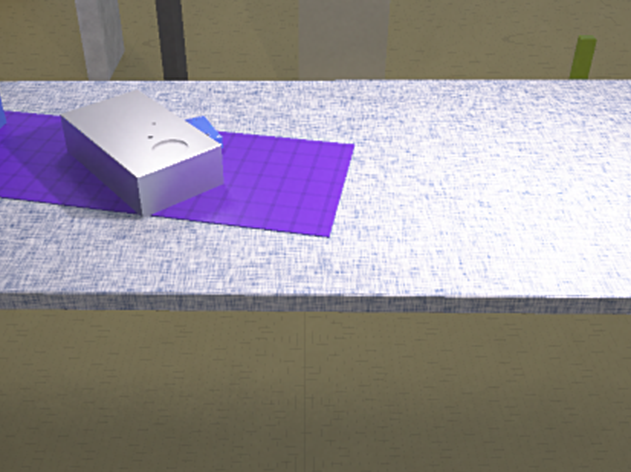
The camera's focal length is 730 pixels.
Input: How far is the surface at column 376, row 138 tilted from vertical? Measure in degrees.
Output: 90 degrees
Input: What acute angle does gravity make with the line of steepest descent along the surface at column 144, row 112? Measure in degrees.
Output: 90 degrees
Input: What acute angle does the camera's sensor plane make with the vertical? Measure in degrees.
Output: 37 degrees
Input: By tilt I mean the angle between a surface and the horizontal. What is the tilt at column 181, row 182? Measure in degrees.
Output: 90 degrees
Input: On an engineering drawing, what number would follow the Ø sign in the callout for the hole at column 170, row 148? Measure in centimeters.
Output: 4.8 cm
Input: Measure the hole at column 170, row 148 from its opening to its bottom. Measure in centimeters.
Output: 0.4 cm
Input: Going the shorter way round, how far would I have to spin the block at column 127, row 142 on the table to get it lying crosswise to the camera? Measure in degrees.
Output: 49 degrees
